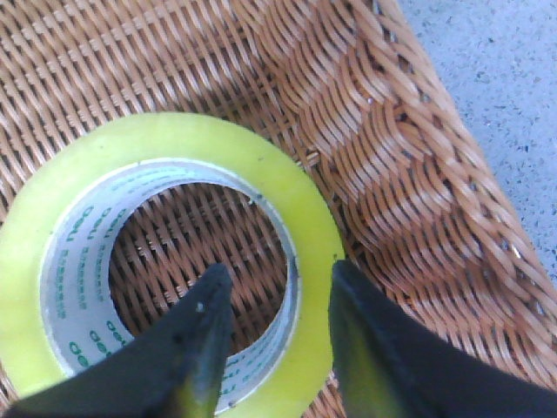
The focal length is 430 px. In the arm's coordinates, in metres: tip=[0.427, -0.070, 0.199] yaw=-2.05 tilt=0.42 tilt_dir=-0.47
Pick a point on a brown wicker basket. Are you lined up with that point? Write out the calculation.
Brown wicker basket: pixel (332, 78)
Going straight down, the gripper lands at: (274, 278)
Error right in the image: about 0.018 m
Error up in the image: about 0.078 m
Image right, in the arm's axes = (cos(yaw), sin(yaw)) = (cos(-2.05), sin(-2.05)) = (-0.461, -0.887)
Image up, in the arm's axes = (-sin(yaw), cos(yaw)) = (0.887, -0.461)
Move = error right * image right + error up * image up = 0.018 * (-0.461, -0.887) + 0.078 * (0.887, -0.461) = (0.061, -0.052) m
New position = tip + move = (0.427, -0.070) + (0.061, -0.052) = (0.488, -0.122) m
Distance to move = sqrt(0.061^2 + (-0.052)^2) = 0.080 m
Lined up (within 0.02 m)? 0.080 >= 0.02, so no
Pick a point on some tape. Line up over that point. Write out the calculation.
Tape: pixel (61, 326)
Going straight down, the gripper lands at: (274, 278)
Error right in the image: about -0.068 m
Error up in the image: about -0.010 m
Image right, in the arm's axes = (cos(yaw), sin(yaw)) = (cos(-2.05), sin(-2.05)) = (-0.461, -0.887)
Image up, in the arm's axes = (-sin(yaw), cos(yaw)) = (0.887, -0.461)
Move = error right * image right + error up * image up = -0.068 * (-0.461, -0.887) + (-0.010) * (0.887, -0.461) = (0.022, 0.065) m
New position = tip + move = (0.427, -0.070) + (0.022, 0.065) = (0.449, -0.005) m
Distance to move = sqrt(0.022^2 + 0.065^2) = 0.069 m
Lined up before the move (within 0.02 m)? 0.069 >= 0.02, so no
